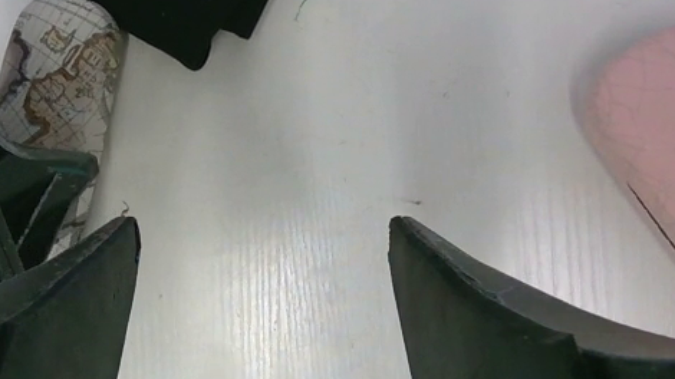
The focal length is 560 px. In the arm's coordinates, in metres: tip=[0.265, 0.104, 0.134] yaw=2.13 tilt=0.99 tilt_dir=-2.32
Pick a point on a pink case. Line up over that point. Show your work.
Pink case: at (672, 134)
Where the gripper would land: (358, 212)
Error right in the image ~ 0.118 m
Error up in the image ~ 0.030 m
Image right, in the arm's axes = (cos(yaw), sin(yaw)) = (cos(2.13), sin(2.13)) = (-0.531, 0.848)
Image up, in the arm's axes = (-sin(yaw), cos(yaw)) = (-0.848, -0.531)
Move = error right * image right + error up * image up = 0.118 * (-0.531, 0.848) + 0.030 * (-0.848, -0.531) = (-0.088, 0.084) m
Target = tip + move = (0.265, 0.104) + (-0.088, 0.084) = (0.177, 0.188) m
Length of the move = sqrt((-0.088)**2 + 0.084**2) = 0.122 m
Lined up before moving (within 0.02 m)? 0.122 >= 0.02, so no
